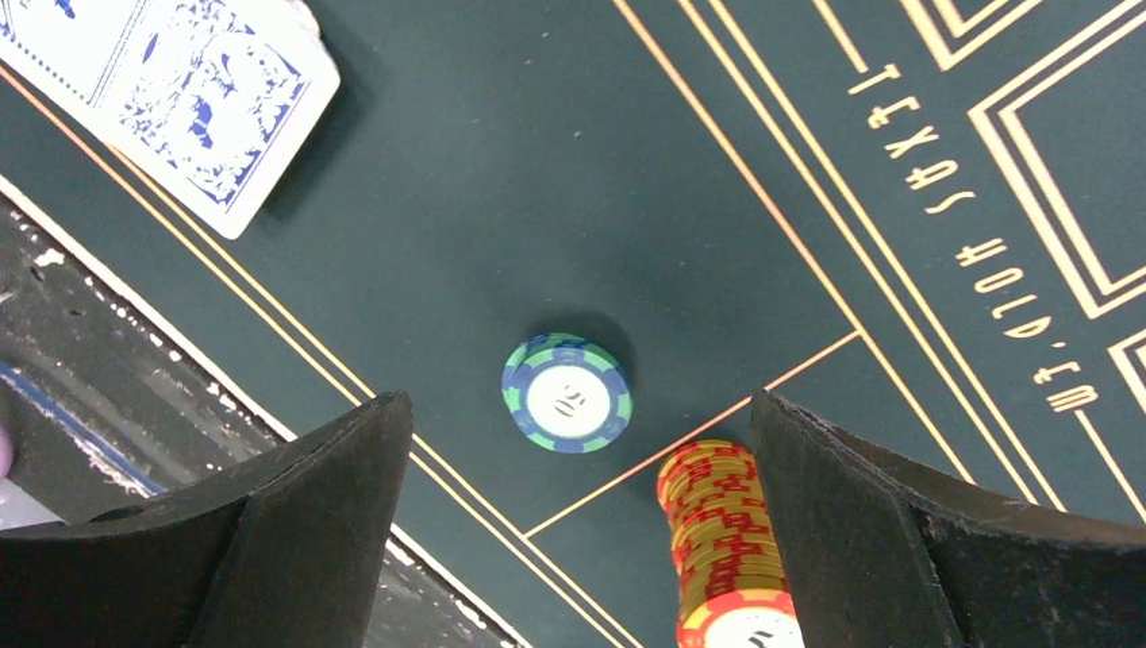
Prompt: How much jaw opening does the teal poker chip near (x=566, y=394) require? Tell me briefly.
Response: 4.1 cm or so.

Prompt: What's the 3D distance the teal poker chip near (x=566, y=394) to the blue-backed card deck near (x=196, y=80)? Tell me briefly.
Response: I get 13.8 cm.

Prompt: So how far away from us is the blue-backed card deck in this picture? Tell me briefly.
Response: The blue-backed card deck sits about 15.9 cm away.

